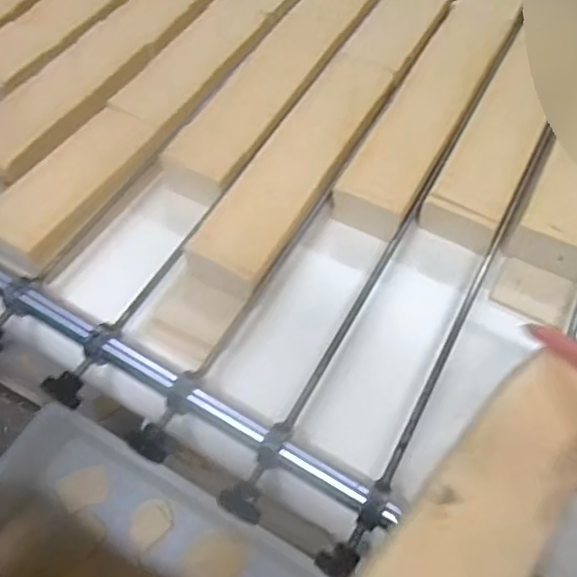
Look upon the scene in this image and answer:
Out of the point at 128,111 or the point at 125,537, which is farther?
the point at 125,537

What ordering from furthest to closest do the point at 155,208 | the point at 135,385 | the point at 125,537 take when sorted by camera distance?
1. the point at 125,537
2. the point at 155,208
3. the point at 135,385

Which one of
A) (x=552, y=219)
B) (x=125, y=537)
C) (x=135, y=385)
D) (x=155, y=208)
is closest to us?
(x=135, y=385)

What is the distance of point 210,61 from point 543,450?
1.862 feet

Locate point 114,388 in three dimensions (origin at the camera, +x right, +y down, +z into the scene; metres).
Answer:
(-0.165, 0.095, 0.580)

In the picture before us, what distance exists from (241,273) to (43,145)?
11.02 inches

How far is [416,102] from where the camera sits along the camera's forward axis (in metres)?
0.700

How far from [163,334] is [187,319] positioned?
0.089 feet

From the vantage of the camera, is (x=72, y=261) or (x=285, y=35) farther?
(x=285, y=35)

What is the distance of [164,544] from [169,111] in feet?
2.822

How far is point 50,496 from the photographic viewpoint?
1204mm

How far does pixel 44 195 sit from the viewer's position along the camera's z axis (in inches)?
25.29

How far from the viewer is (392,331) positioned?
2.100ft

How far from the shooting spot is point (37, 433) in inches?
48.13

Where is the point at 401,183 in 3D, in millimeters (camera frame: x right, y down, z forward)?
(115, -107, 619)

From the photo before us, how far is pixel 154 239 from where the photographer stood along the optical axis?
66.7 centimetres

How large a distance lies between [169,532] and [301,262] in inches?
30.51

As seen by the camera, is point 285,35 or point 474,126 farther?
point 285,35

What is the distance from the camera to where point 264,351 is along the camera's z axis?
0.589 meters

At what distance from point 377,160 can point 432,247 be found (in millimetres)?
112

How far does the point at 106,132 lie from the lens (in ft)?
2.216

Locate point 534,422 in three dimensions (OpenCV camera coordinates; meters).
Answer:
(0.172, 0.094, 0.427)

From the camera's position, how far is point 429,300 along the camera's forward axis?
628 mm
